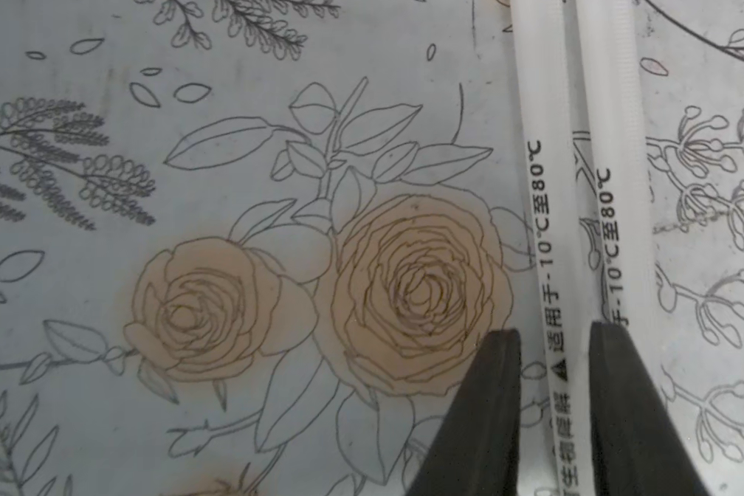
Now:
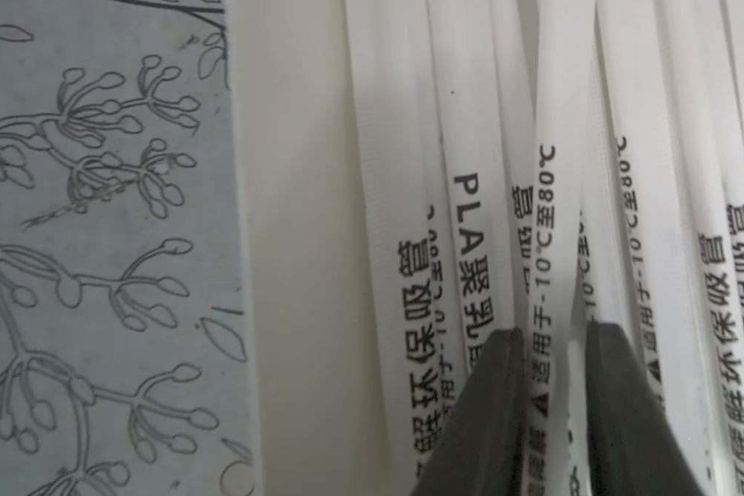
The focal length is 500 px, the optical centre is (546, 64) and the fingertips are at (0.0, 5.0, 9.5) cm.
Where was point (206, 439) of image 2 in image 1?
out of view
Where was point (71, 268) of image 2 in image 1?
[671, 277]
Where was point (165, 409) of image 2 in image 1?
[724, 418]
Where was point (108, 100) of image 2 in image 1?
[714, 139]
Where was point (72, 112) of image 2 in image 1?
[688, 143]
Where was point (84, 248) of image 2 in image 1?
[682, 262]
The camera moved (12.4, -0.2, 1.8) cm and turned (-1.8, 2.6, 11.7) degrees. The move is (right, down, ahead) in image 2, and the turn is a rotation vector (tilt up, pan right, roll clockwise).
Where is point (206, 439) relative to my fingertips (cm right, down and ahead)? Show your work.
In image 1: out of view, so can't triangulate
Depth ≈ 9.9 cm
Right of the camera ≈ -6.8 cm
Down from the camera ≈ 6.9 cm
Offset = (right, down, depth) - fingertips = (-6.8, 6.9, 9.9) - (0.0, 5.0, 9.5) = (-6.8, 1.9, 0.4) cm
Would closing now pinch that exact spot? no
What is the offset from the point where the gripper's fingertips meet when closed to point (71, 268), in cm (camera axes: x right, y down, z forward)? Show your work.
In image 1: (671, 277)
Lens distortion: small
With the camera's turn undone = (671, 277) rotated by (1.8, -2.6, -11.7) degrees = (684, 230)
Disparity in x = 684 - 71 = 613 px
Pixels from centre = 684 - 546 = 138 px
Depth = (focal length · move right - pixels from centre · move ahead) / disparity = (500 · 12.4 - 138 · 1.8) / 613 = (6200 - 248.4) / 613 = 5951.6 / 613 = 9.7 cm
Right of the camera ≈ -9.3 cm
Down from the camera ≈ 3.7 cm
Offset = (right, down, depth) - fingertips = (-9.3, 3.7, 9.7) - (0.0, 5.0, 9.5) = (-9.3, -1.3, 0.2) cm
Would closing now pinch that exact spot? no
